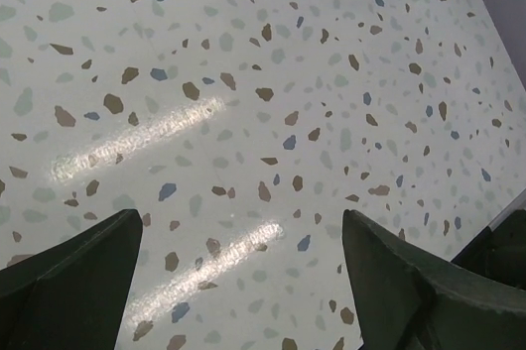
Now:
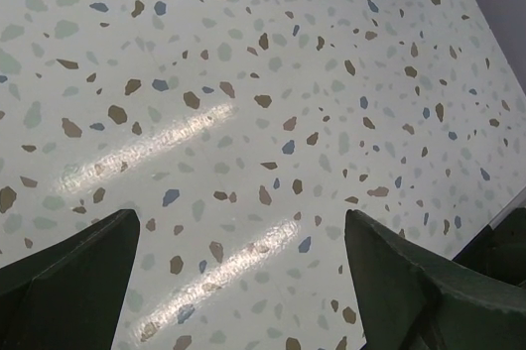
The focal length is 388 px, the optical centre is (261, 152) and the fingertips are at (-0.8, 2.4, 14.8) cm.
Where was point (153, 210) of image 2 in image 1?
[149, 204]
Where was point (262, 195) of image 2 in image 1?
[261, 191]
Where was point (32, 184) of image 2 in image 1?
[21, 175]
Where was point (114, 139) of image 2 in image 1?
[109, 129]
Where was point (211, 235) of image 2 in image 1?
[209, 231]
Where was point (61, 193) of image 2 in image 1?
[52, 185]
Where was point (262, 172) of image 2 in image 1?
[262, 167]
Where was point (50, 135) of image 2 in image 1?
[41, 123]
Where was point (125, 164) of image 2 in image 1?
[120, 155]
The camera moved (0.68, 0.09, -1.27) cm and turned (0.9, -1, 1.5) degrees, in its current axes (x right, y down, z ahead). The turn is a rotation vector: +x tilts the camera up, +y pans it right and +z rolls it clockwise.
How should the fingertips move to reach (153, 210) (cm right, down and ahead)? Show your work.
Match in image 1: (149, 204)
Lens distortion: small
Corrected for the turn = (149, 204) rotated by (-0.9, 1, -1.5) degrees = (158, 213)
Disparity in x = 158 - 153 = 5 px, too small to triangulate
Depth: about 34.5 cm
Right of the camera = (x - centre x) * depth / focal length = (153 - 261) * 34.5 / 388 = -9.6 cm
Down from the camera = (y - centre y) * depth / focal length = (210 - 152) * 34.5 / 388 = 5.2 cm
Offset = (right, down, depth) - fingertips = (-9.6, 5.2, 34.5) - (-0.8, 2.4, 14.8) = (-8.8, 2.8, 19.7) cm
Would the fingertips close on that exact spot? no
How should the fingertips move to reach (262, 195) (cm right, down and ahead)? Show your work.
Match in image 1: (261, 191)
Lens distortion: small
Corrected for the turn = (261, 191) rotated by (-0.9, 1, -1.5) degrees = (269, 197)
Disparity in x = 269 - 262 = 7 px, too small to triangulate
Depth: about 39.0 cm
Right of the camera = (x - centre x) * depth / focal length = (262 - 261) * 39.0 / 388 = 0.1 cm
Down from the camera = (y - centre y) * depth / focal length = (195 - 152) * 39.0 / 388 = 4.3 cm
Offset = (right, down, depth) - fingertips = (0.1, 4.3, 39.0) - (-0.8, 2.4, 14.8) = (0.9, 1.9, 24.2) cm
Would the fingertips close on that exact spot? no
